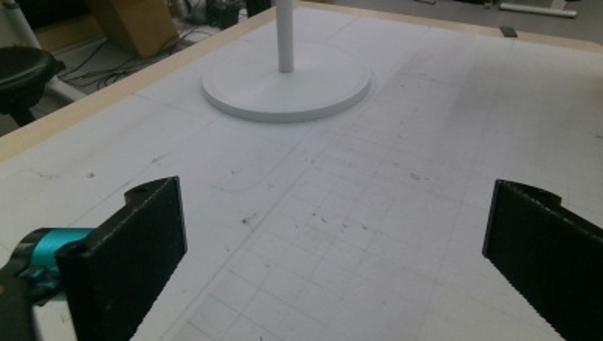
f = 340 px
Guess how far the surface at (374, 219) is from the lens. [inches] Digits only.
10
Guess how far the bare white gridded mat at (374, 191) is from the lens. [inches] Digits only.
11
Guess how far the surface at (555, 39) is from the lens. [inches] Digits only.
21
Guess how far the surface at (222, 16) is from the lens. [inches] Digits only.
92
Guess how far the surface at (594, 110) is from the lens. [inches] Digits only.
15
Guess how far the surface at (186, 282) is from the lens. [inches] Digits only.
9
